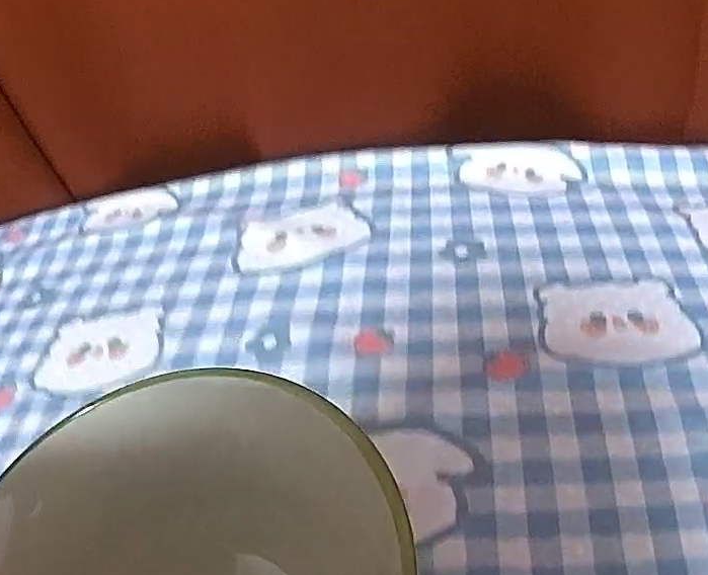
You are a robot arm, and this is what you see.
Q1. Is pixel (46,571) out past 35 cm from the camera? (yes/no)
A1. no

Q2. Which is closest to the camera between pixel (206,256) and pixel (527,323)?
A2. pixel (527,323)

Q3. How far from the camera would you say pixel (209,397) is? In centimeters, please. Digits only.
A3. 14.9

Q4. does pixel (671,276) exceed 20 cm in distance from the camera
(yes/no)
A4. yes

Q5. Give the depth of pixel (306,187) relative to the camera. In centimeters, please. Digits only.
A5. 51.8

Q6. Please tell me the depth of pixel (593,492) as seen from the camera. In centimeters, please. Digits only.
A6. 26.9

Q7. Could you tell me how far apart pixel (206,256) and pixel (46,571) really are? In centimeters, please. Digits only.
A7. 33.9

